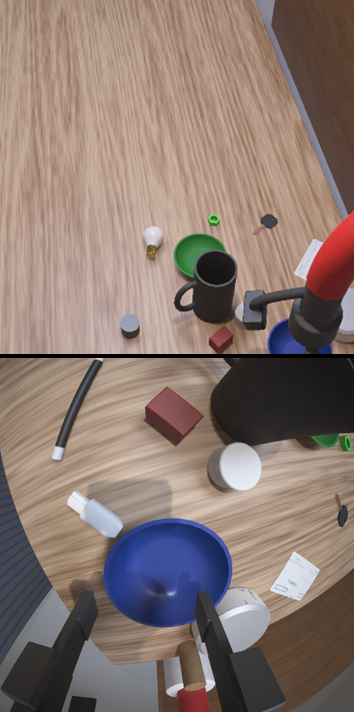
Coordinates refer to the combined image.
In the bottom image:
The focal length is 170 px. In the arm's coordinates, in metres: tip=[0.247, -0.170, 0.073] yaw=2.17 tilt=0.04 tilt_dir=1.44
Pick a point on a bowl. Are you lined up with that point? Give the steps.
Bowl: pixel (166, 571)
Where the gripper would land: (146, 570)
Gap right in the picture ≈ 0.017 m
Gap up in the picture ≈ -0.002 m
Picture right, in the arm's axes = (cos(yaw), sin(yaw)) = (cos(2.17), sin(2.17)) = (-0.564, 0.826)
Picture up, in the arm's axes = (-sin(yaw), cos(yaw)) = (-0.826, -0.564)
Move = gap right × picture right + gap up × picture up = 0.017 × (-0.564, 0.826) + (-0.002) × (-0.826, -0.564) = (-0.008, 0.015) m
Goal = tip + move = (0.247, -0.170) + (-0.008, 0.015) = (0.239, -0.155) m
Length of the move = √((-0.008)² + 0.015²) = 0.017 m
Lined up (within 0.02 m)? 0.017 < 0.02, so yes
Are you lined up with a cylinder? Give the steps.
Cylinder: pixel (235, 466)
Where the gripper would land: (146, 570)
Gap right in the picture ≈ 0.061 m
Gap up in the picture ≈ 0.086 m
Picture right, in the arm's axes = (cos(yaw), sin(yaw)) = (cos(2.17), sin(2.17)) = (-0.564, 0.826)
Picture up, in the arm's axes = (-sin(yaw), cos(yaw)) = (-0.826, -0.564)
Move = gap right × picture right + gap up × picture up = 0.061 × (-0.564, 0.826) + 0.086 × (-0.826, -0.564) = (-0.105, 0.002) m
Goal = tip + move = (0.247, -0.170) + (-0.105, 0.002) = (0.142, -0.168) m
Length of the move = √((-0.105)² + 0.002²) = 0.105 m
Lined up (within 0.02 m)? 0.105 ≥ 0.02, so no
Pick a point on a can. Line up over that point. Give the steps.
Can: pixel (239, 619)
Where the gripper would land: (146, 570)
Gap right in the picture ≈ 0.082 m
Gap up in the picture ≈ -0.041 m
Picture right, in the arm's axes = (cos(yaw), sin(yaw)) = (cos(2.17), sin(2.17)) = (-0.564, 0.826)
Picture up, in the arm's axes = (-sin(yaw), cos(yaw)) = (-0.826, -0.564)
Move = gap right × picture right + gap up × picture up = 0.082 × (-0.564, 0.826) + (-0.041) × (-0.826, -0.564) = (-0.012, 0.091) m
Goal = tip + move = (0.247, -0.170) + (-0.012, 0.091) = (0.235, -0.079) m
Length of the move = √((-0.012)² + 0.091²) = 0.092 m
Lined up before moving (within 0.02 m)? 0.092 ≥ 0.02, so no
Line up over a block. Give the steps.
Block: pixel (172, 414)
Where the gripper would land: (146, 570)
Gap right in the picture ≈ 0.019 m
Gap up in the picture ≈ 0.119 m
Picture right, in the arm's axes = (cos(yaw), sin(yaw)) = (cos(2.17), sin(2.17)) = (-0.564, 0.826)
Picture up, in the arm's axes = (-sin(yaw), cos(yaw)) = (-0.826, -0.564)
Move = gap right × picture right + gap up × picture up = 0.019 × (-0.564, 0.826) + 0.119 × (-0.826, -0.564) = (-0.109, -0.051) m
Goal = tip + move = (0.247, -0.170) + (-0.109, -0.051) = (0.138, -0.221) m
Length of the move = √((-0.109)² + (-0.051)²) = 0.120 m
Lined up before moving (within 0.02 m)? 0.120 ≥ 0.02, so no
